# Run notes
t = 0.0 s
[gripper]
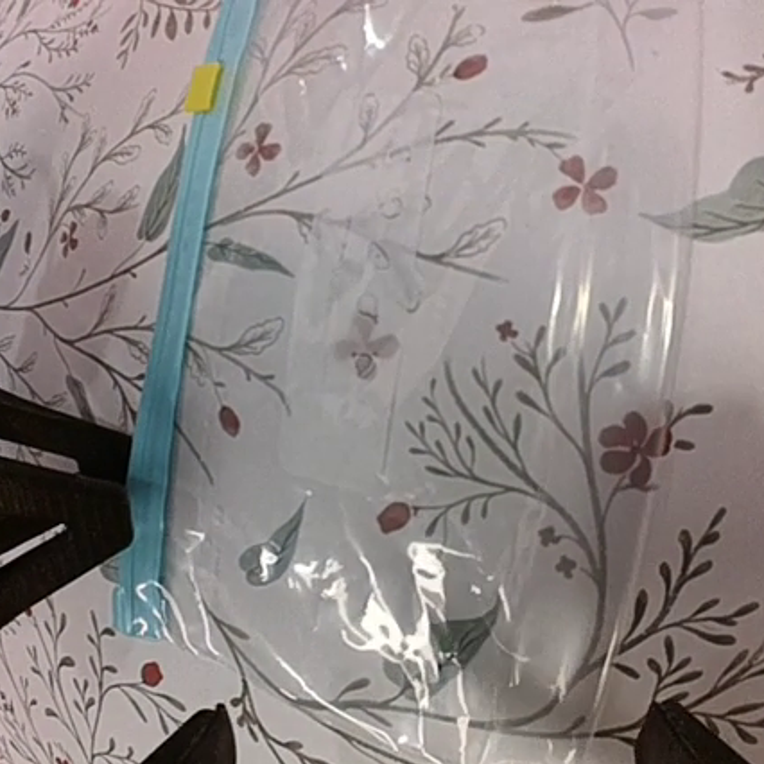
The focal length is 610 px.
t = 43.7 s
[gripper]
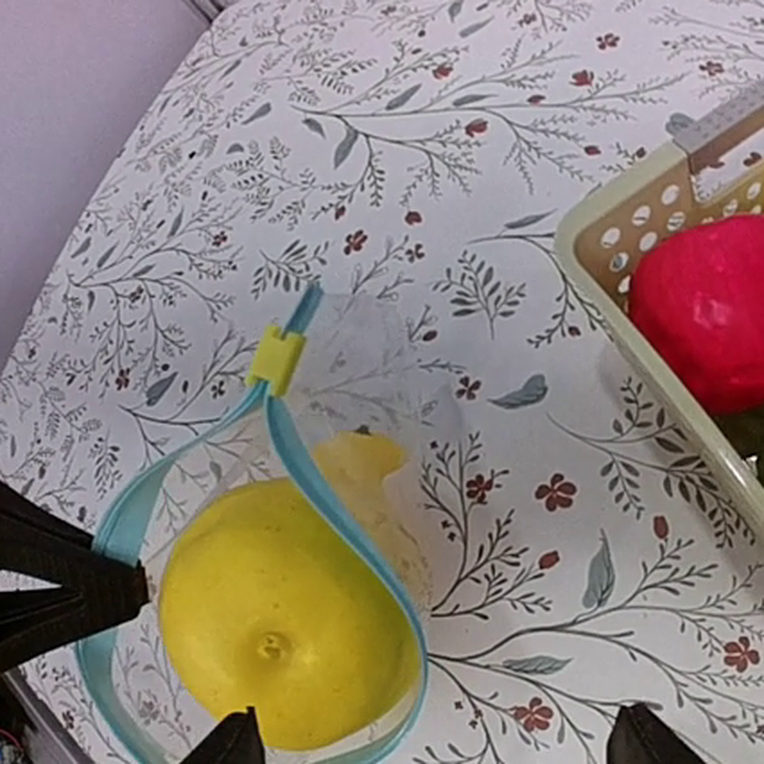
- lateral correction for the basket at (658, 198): right 0.084m
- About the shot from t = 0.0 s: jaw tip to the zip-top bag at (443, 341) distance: 0.074m
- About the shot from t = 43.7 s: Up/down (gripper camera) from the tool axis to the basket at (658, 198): up
